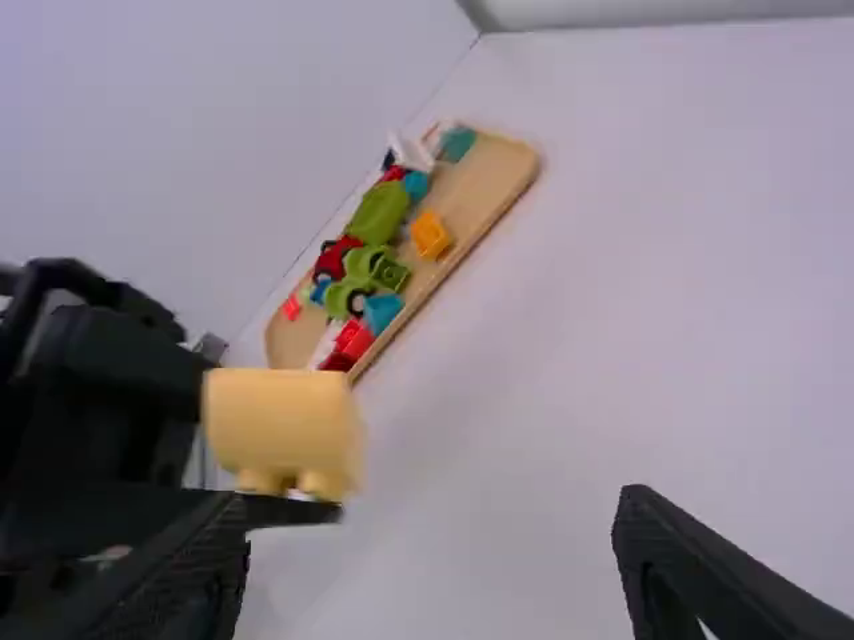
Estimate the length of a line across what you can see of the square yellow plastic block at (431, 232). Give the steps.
Real size: about 3.4 cm
Endpoints: (416, 248), (441, 223)
Size in pixels = sqrt((441 - 416)^2 + (248 - 223)^2) = 35 px
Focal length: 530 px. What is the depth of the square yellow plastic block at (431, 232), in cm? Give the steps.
Distance from the camera = focal length * real size / size in pixels = 530 * 3.4 / 35 = 51.5 cm
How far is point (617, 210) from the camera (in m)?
0.392
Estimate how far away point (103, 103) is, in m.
0.651
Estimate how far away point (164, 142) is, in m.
0.691
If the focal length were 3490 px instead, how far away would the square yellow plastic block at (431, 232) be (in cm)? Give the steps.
Distance from the camera = focal length * real size / size in pixels = 3490 * 3.4 / 35 = 339.0 cm
